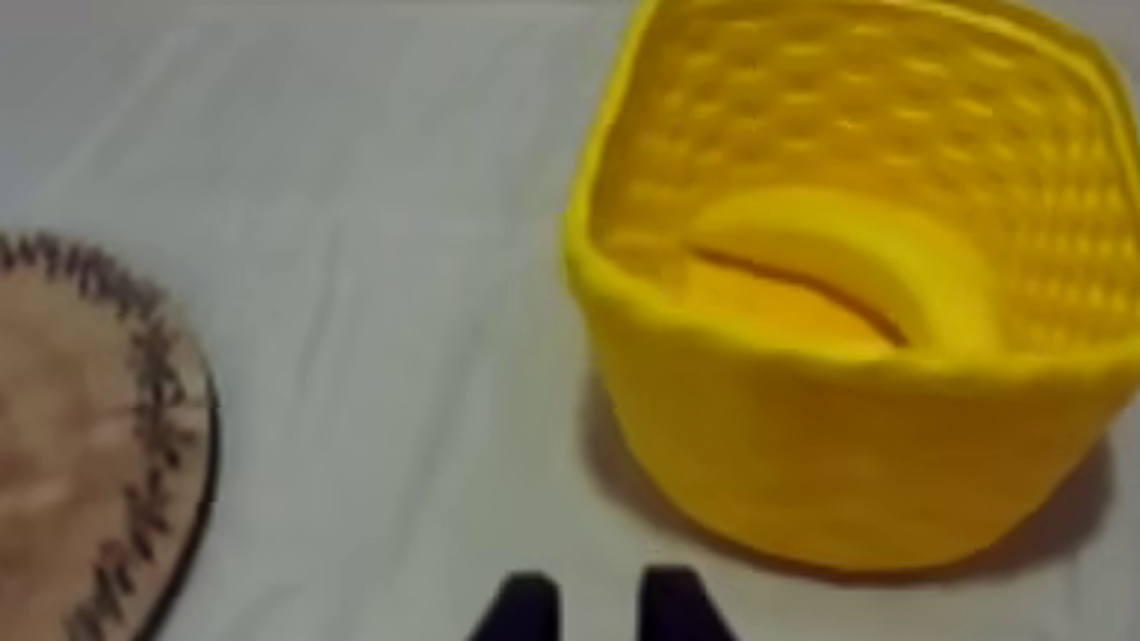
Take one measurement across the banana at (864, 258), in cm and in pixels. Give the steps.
Physical size ≈ 11.7 cm
Endpoints: (734, 198), (994, 318)
Size in pixels = √((994 − 734)² + (318 − 198)²) = 286 px
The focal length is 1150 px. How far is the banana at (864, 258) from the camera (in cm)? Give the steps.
Depth = focal length × physical size / size in pixels = 1150 × 11.7 / 286 = 47.0 cm
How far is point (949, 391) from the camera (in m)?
0.277
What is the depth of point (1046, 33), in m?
0.409
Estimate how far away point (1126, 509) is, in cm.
37.9
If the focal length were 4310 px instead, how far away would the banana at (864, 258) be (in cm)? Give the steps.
Depth = focal length × physical size / size in pixels = 4310 × 11.7 / 286 = 176.3 cm
